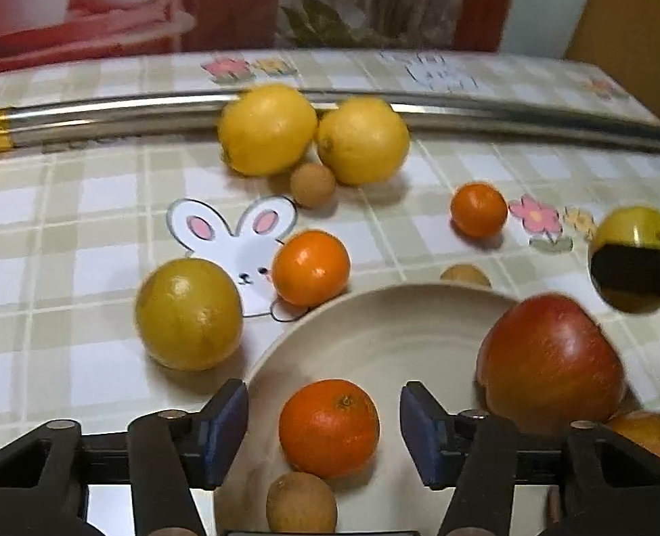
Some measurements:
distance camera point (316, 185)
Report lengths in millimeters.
288
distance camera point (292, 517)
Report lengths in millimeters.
155
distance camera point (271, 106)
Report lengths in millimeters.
284
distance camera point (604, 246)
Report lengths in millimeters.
172
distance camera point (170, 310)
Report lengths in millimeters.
190
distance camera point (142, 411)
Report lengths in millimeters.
199
